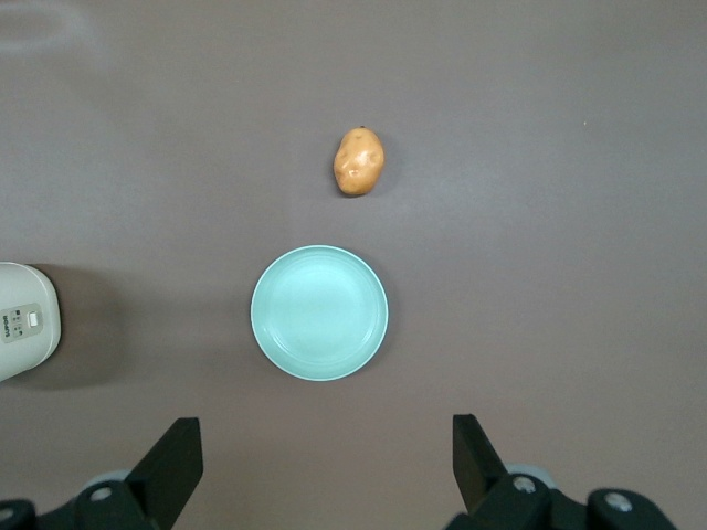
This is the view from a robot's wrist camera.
Would the plate at (x=319, y=313) be more than 110 cm from the camera in this shot? (yes/no) No
Would the surface at (x=688, y=41) be more than 20 cm from the camera in this shot? (yes/no) Yes
Would the surface at (x=516, y=247) be more than 90 cm from the camera in this shot? (yes/no) No
Would the surface at (x=425, y=53) be more than 100 cm from the camera in this shot? (yes/no) No
